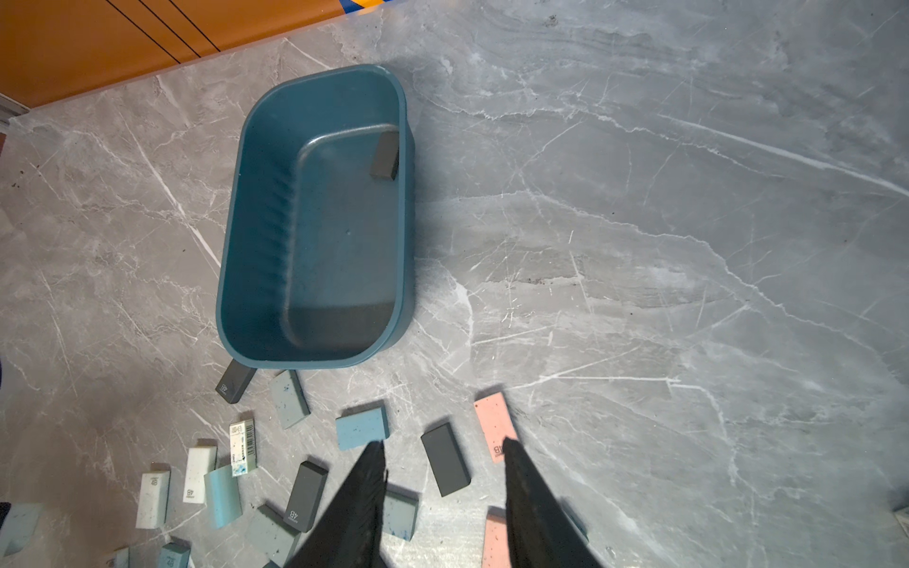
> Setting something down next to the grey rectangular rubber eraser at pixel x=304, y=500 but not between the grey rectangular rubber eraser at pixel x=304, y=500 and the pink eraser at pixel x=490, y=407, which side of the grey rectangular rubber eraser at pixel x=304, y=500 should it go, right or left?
left
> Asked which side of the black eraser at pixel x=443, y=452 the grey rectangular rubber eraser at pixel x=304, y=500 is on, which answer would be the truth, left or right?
left
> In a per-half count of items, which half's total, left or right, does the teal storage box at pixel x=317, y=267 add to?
left
